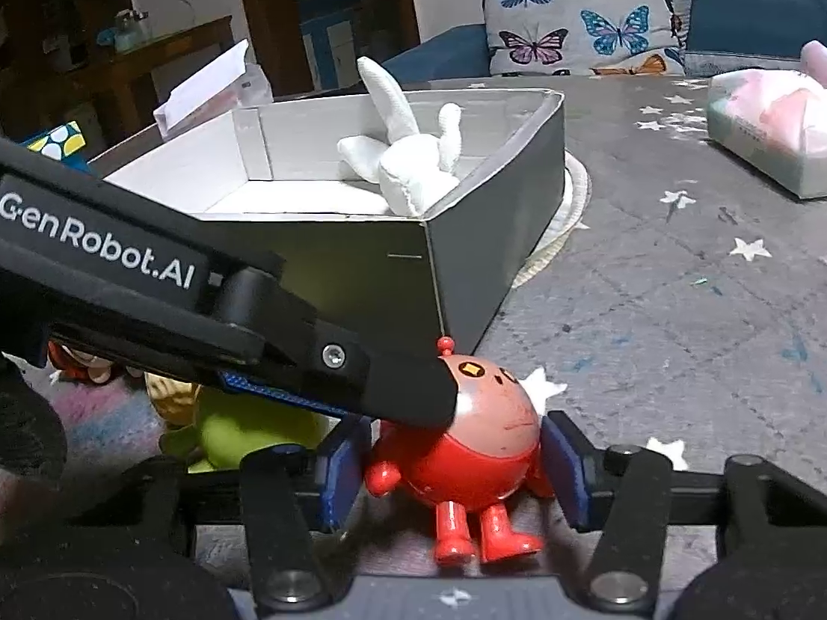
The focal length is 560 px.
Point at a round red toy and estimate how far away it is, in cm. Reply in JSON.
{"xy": [455, 446], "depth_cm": 13.0}
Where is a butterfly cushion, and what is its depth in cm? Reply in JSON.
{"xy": [590, 19], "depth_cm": 150.7}
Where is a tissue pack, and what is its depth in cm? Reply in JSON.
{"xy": [799, 139], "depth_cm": 29.2}
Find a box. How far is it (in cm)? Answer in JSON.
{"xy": [493, 191], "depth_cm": 22.3}
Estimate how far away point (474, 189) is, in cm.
20.6
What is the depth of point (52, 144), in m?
0.467
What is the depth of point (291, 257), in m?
0.216
